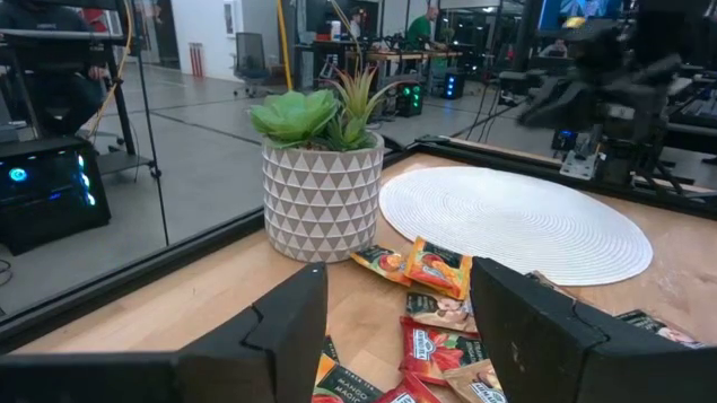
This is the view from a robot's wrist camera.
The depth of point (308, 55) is four hundred fifty-five centimetres.
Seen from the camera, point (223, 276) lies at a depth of thirty-six centimetres.
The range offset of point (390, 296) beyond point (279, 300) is twenty-seven centimetres.
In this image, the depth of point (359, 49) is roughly four hundred twenty-three centimetres.
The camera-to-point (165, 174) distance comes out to two hundred sixty-eight centimetres.
